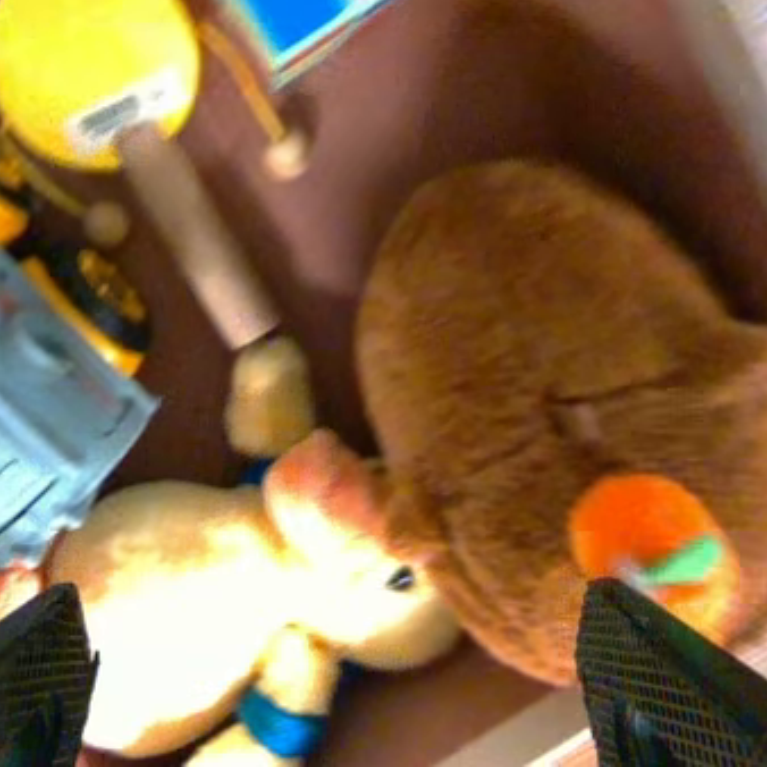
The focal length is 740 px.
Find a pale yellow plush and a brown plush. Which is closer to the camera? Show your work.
Pale yellow plush: at (237, 582), depth ≈ 17.1 cm
Brown plush: at (563, 368), depth ≈ 12.9 cm
Compare the depths: 12.9 < 17.1
Answer: brown plush
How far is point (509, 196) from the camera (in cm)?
14.4
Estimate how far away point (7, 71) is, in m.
0.173
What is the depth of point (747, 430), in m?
0.121
